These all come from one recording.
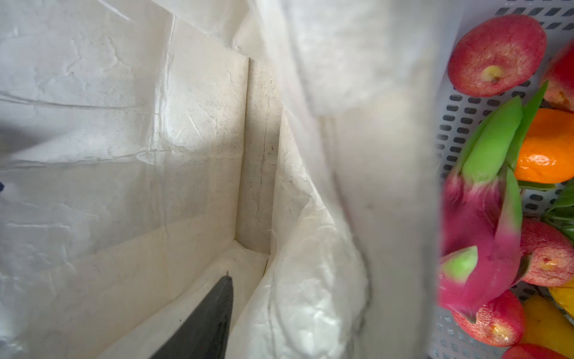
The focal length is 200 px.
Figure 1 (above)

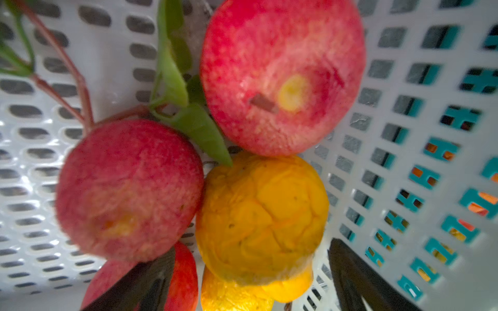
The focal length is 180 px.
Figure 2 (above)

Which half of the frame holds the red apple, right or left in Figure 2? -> left
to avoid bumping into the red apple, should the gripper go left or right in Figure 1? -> left
